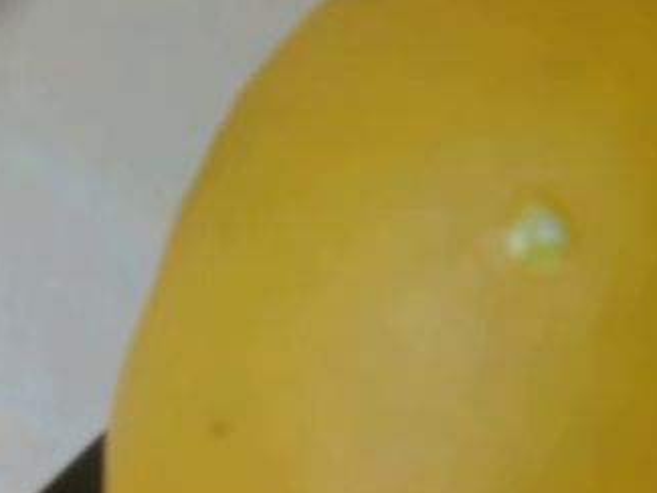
The fruit at (522, 273) and point (160, 69) differ in depth, and the closer of them is the fruit at (522, 273).
Point (13, 296) and point (245, 374) differ in depth, and the closer of them is point (245, 374).
Point (457, 45) and point (11, 245) differ in depth, and the closer of them is point (457, 45).
Relative to the camera, point (35, 312) sits at a depth of 0.30 m.
From the viewpoint of this photo, point (144, 298) is 0.29 m away.
